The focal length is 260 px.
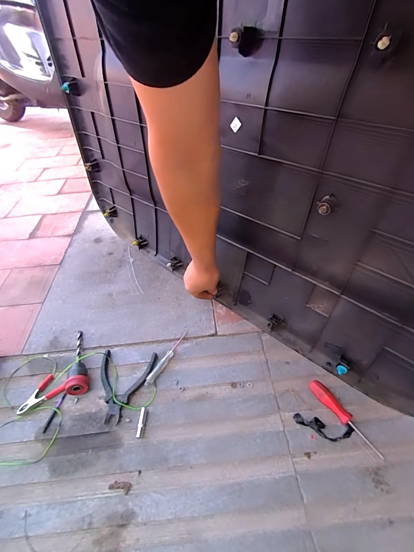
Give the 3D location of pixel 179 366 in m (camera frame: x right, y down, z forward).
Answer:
(-0.060, 0.194, 0.562)

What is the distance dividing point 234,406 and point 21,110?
2.631 m

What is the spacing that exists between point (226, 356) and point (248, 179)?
0.366 m

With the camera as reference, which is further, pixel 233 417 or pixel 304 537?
pixel 233 417

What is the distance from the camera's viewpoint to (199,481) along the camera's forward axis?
1.395 feet

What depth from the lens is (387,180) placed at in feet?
1.098

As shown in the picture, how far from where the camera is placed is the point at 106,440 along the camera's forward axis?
47.4cm

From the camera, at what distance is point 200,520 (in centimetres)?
39.3

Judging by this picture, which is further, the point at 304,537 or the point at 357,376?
the point at 357,376

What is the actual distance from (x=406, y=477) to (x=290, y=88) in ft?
1.996

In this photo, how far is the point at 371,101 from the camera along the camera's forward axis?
30.9 cm

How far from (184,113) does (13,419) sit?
60.8cm

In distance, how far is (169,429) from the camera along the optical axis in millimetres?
481

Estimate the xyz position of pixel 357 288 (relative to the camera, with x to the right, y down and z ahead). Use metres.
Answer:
(0.252, 0.021, 0.439)

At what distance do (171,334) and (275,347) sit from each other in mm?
238

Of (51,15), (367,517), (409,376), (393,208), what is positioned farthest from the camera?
(51,15)

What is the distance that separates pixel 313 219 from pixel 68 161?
1525 millimetres

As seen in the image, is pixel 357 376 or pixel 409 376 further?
pixel 357 376

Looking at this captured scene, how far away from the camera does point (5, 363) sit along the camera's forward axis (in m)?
0.591

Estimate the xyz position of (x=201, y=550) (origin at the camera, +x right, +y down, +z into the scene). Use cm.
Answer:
(-0.8, 38.8, 37.0)

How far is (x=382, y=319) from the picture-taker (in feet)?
1.454

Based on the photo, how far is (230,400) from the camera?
1.666ft

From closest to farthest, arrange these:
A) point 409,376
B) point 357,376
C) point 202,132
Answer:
point 202,132 < point 409,376 < point 357,376
